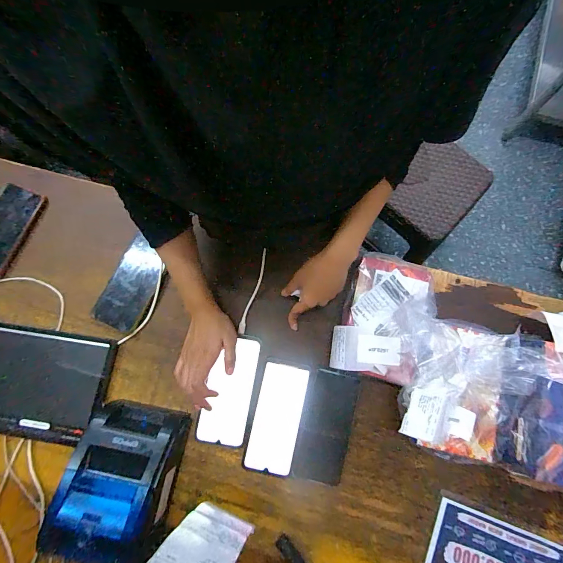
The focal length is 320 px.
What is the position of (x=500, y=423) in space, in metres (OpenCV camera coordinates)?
(0.316, 0.203, 0.443)

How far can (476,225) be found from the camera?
1354mm

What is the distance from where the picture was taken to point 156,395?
0.556 m

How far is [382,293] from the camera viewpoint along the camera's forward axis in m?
0.483

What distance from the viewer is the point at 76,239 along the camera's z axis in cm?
61.3

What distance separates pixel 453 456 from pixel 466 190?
72.6 cm

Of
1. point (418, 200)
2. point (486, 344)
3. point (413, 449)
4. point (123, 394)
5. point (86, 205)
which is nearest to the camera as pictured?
point (486, 344)

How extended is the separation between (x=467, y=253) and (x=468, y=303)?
952 mm

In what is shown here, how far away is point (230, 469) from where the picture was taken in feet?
1.708

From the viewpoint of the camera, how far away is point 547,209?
129.4cm

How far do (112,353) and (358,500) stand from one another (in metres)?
0.456

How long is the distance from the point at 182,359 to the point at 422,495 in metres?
0.424

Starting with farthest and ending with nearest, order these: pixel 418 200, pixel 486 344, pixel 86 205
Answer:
1. pixel 418 200
2. pixel 86 205
3. pixel 486 344

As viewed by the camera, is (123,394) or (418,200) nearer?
(123,394)

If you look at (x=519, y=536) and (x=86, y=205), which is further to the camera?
(x=86, y=205)

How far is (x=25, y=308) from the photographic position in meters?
0.598

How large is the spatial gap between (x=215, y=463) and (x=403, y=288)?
39.8 centimetres

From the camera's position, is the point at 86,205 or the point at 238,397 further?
the point at 86,205

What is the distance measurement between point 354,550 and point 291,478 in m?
0.139

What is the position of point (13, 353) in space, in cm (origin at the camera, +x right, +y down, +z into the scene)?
(-43.8, 11.7, 58.5)

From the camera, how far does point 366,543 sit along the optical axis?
0.487m

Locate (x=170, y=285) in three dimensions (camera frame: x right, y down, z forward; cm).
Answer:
(-18.6, 0.5, 57.6)

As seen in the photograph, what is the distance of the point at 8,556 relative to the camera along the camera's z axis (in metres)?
0.524
